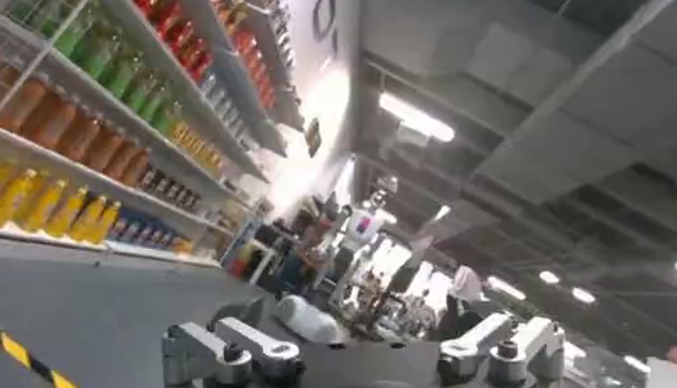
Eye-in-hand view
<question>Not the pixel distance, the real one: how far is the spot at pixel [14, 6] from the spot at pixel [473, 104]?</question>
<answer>approx 5.35 metres</answer>
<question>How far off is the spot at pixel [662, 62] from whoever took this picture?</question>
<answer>I'd estimate 3.00 metres.</answer>
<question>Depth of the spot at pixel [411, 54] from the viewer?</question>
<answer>5.56 metres, roughly.</answer>
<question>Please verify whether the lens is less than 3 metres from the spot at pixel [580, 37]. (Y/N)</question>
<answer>N</answer>
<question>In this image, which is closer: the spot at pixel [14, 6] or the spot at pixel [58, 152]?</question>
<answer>It's the spot at pixel [14, 6].</answer>
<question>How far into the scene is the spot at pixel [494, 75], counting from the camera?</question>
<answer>About 5.13 metres.</answer>
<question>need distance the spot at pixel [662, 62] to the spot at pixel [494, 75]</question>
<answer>Around 2.23 metres, point to point.</answer>
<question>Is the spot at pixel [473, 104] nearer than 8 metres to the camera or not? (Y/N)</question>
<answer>Y</answer>
